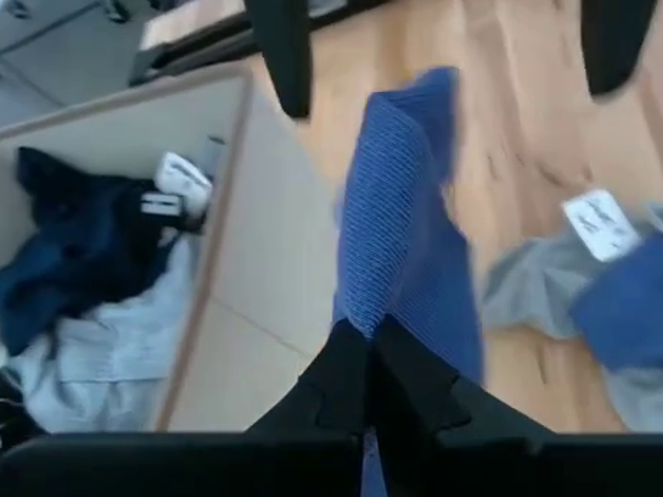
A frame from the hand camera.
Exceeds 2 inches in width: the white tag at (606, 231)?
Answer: No.
